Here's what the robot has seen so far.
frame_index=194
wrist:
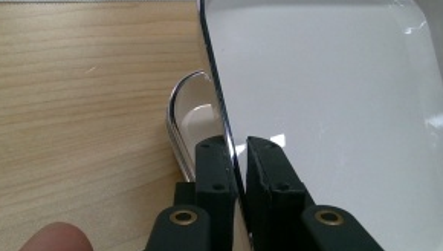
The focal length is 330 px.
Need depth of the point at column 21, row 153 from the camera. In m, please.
0.133 meters
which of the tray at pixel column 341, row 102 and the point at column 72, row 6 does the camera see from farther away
The point at column 72, row 6
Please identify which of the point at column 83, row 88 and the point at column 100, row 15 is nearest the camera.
The point at column 83, row 88
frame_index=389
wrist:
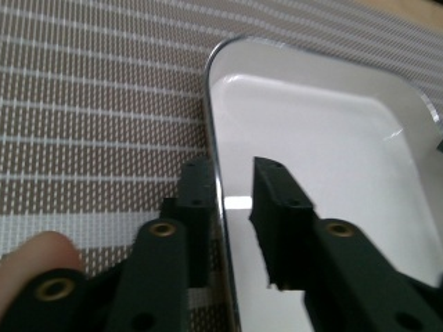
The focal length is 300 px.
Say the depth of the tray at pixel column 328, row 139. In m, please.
0.163 meters
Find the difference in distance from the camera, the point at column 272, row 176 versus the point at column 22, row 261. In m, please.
0.023 meters
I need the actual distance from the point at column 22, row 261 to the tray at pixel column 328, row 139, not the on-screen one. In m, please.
0.145 meters
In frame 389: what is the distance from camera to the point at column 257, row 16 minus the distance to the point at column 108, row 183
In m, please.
0.066 meters
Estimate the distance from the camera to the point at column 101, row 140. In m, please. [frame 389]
0.107 meters
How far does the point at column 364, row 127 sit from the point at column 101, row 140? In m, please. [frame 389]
0.147 meters
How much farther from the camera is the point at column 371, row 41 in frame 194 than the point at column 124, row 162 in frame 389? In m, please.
0.072 meters
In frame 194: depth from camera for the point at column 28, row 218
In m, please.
0.119 meters
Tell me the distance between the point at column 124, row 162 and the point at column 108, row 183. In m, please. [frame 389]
0.010 meters
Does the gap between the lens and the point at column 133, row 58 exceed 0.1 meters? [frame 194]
Yes
